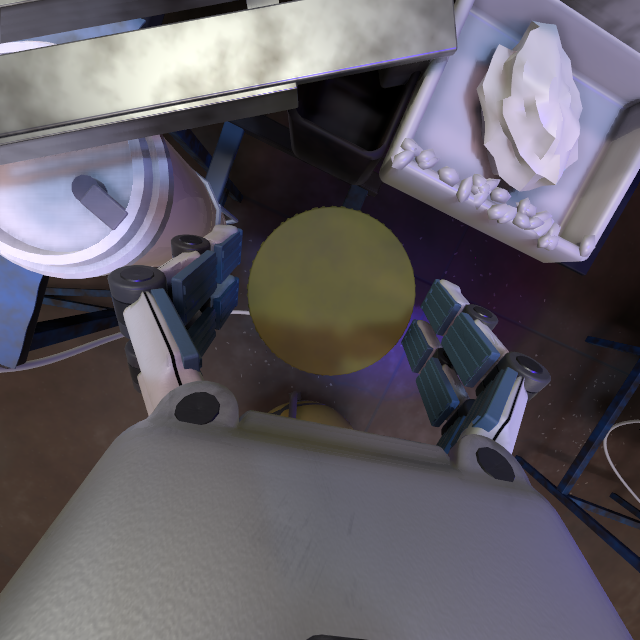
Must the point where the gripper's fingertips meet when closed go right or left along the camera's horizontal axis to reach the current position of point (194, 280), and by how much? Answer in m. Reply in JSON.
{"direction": "left", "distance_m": 0.050}

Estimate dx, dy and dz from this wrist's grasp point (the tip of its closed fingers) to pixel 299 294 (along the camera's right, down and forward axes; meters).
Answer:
(-0.017, -0.001, -0.007)

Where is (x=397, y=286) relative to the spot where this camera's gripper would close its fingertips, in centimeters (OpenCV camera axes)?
(3.6, -0.6, -0.5)

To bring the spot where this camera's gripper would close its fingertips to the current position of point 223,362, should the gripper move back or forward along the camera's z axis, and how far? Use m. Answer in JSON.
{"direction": "forward", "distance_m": 0.671}

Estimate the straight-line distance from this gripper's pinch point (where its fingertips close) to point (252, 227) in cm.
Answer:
68.7

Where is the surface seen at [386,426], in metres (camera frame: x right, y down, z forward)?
(0.225, 0.360, 0.891)

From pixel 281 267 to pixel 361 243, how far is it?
44mm

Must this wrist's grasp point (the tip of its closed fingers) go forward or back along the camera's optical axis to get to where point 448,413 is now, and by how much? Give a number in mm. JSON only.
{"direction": "back", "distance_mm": 33}

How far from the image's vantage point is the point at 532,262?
820 millimetres

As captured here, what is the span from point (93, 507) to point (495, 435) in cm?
8.3

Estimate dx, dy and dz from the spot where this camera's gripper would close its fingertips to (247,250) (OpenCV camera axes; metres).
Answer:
(-0.217, -0.189, 0.617)

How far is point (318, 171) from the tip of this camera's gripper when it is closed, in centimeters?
71.5

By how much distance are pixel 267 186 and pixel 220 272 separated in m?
0.718

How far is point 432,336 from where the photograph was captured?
0.148 meters

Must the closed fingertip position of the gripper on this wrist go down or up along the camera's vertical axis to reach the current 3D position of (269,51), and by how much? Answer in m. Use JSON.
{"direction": "up", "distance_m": 0.074}

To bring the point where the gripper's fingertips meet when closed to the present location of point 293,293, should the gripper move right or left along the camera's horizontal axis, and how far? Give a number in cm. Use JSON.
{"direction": "left", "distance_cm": 2.0}

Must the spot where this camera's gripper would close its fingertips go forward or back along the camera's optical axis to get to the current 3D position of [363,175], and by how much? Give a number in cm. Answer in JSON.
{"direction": "back", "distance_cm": 2.8}

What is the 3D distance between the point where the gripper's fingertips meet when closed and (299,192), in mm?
694

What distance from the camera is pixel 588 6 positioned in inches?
3.55

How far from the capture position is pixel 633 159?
0.339ft
